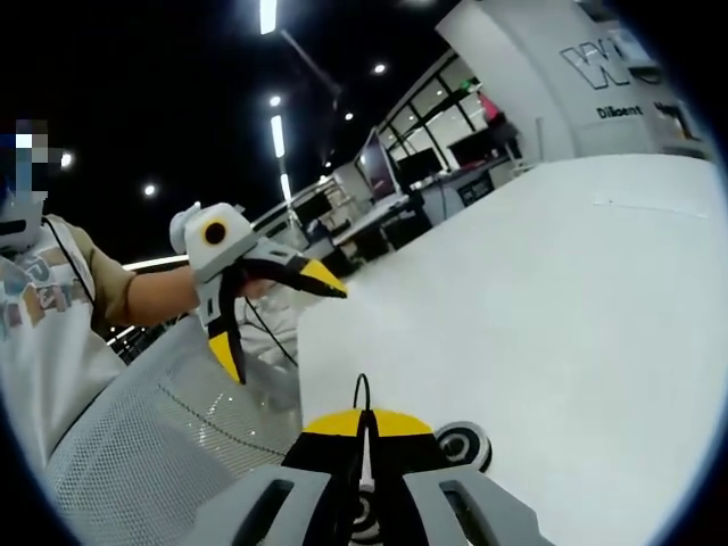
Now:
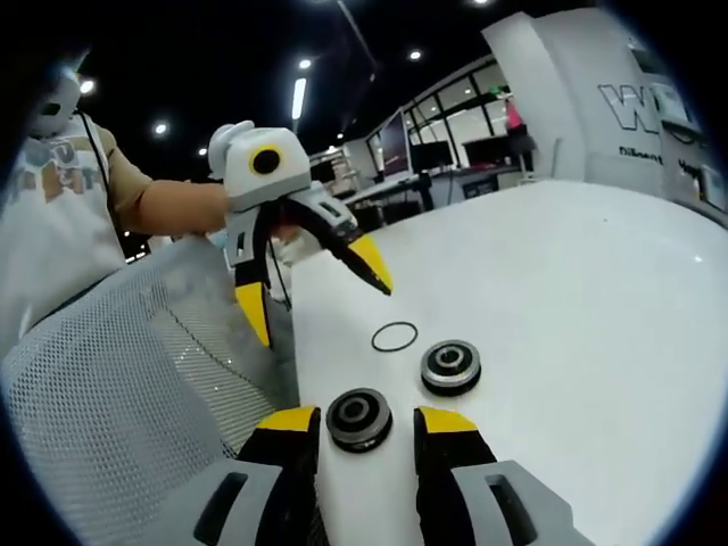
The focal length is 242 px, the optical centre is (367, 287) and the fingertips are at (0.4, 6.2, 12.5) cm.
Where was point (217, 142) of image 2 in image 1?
[176, 229]
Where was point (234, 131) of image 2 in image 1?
[187, 215]
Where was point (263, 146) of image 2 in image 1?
[209, 222]
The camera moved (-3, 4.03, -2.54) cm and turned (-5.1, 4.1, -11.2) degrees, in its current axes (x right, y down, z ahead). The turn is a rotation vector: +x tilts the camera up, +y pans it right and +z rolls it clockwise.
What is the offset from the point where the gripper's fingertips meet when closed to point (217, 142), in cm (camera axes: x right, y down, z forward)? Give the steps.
In image 1: (176, 229)
Lens distortion: too large to triangulate
Estimated depth ≈ 15.2 cm
Right of the camera ≈ -13.0 cm
Down from the camera ≈ -12.6 cm
Offset = (right, down, depth) − fingertips = (-13.0, -12.6, 15.2) − (0.4, 6.2, 12.5) = (-13.4, -18.8, 2.7) cm
Between the fingers? no
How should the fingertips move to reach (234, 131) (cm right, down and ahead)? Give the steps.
In image 1: (187, 215)
Lens distortion: too large to triangulate
Estimated depth ≈ 15.8 cm
Right of the camera ≈ -11.8 cm
Down from the camera ≈ -14.0 cm
Offset = (right, down, depth) − fingertips = (-11.8, -14.0, 15.8) − (0.4, 6.2, 12.5) = (-12.2, -20.2, 3.3) cm
Between the fingers? no
